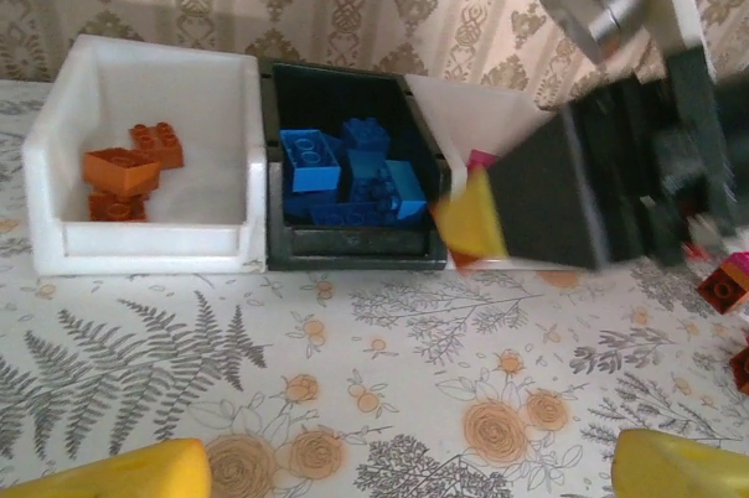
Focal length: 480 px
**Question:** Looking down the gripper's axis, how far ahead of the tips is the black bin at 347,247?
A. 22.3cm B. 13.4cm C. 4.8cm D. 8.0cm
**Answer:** A

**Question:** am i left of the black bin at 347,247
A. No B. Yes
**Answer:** A

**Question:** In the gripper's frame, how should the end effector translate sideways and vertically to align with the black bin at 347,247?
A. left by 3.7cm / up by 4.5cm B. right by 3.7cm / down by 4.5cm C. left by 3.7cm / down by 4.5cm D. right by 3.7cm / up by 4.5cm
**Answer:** C

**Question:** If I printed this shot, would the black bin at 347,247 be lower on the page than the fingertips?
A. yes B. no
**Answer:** B

